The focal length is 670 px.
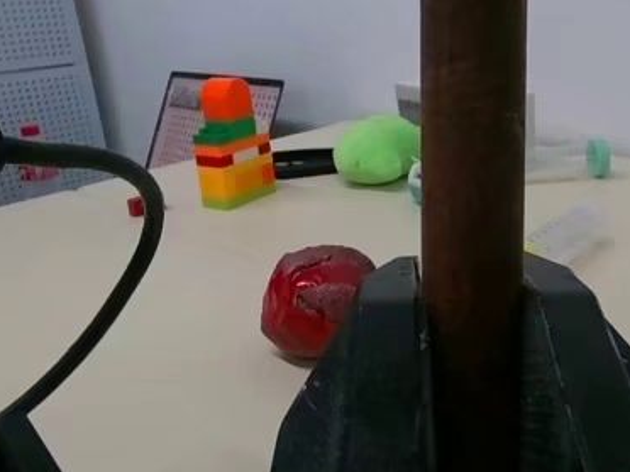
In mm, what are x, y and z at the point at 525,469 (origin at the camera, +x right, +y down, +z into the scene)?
(22, 24, 67)

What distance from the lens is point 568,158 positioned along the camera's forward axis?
24.63 inches

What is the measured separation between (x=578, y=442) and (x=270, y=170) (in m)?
0.62

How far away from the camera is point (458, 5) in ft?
0.23

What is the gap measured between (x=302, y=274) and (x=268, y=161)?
0.33 meters

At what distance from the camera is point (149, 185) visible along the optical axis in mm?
204

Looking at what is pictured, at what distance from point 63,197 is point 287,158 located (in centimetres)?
24.1

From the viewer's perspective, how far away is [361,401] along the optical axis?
0.06m

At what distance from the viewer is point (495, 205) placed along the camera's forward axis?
7.5cm

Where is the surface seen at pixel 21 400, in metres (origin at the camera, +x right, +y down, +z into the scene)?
(-0.086, 0.049, 0.207)

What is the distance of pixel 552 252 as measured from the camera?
1.351 ft

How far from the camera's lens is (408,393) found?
2.50 inches

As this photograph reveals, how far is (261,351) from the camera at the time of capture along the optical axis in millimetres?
368

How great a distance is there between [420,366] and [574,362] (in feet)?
0.05

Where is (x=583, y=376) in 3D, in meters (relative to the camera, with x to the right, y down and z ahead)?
(0.026, 0.014, 0.062)

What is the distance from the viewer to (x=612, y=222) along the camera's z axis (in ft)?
1.60
